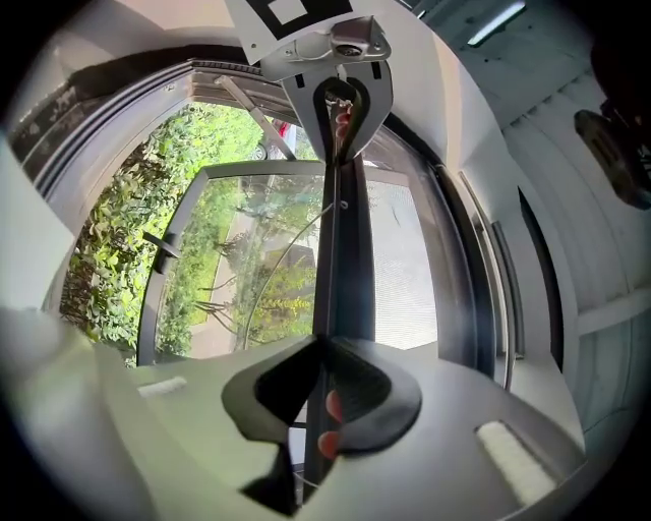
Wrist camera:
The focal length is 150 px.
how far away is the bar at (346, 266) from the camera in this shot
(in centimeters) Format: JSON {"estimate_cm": 12.3}
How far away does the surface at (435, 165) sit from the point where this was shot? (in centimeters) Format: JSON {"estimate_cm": 40.2}
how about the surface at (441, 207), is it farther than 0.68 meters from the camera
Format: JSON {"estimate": false}
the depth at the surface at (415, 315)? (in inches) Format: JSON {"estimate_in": 13.0}
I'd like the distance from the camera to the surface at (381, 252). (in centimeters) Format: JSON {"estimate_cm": 38.1}
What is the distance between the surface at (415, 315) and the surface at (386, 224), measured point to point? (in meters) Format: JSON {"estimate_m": 0.254}
